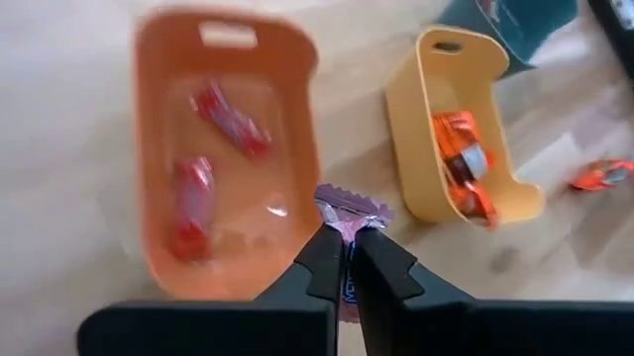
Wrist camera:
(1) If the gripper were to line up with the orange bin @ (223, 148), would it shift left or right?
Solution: From the hand's current position, the orange bin @ (223, 148) is to the left.
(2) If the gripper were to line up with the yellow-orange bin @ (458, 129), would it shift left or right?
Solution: From the hand's current position, the yellow-orange bin @ (458, 129) is to the right.
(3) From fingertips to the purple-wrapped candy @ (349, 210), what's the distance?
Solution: Right now, the purple-wrapped candy @ (349, 210) is 1.0 cm from the gripper tips.
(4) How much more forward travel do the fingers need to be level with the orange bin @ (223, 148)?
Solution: Looking down the gripper's axis, the fingertips are behind the orange bin @ (223, 148) by 12.2 cm.
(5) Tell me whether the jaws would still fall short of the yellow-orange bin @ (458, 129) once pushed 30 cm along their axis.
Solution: No
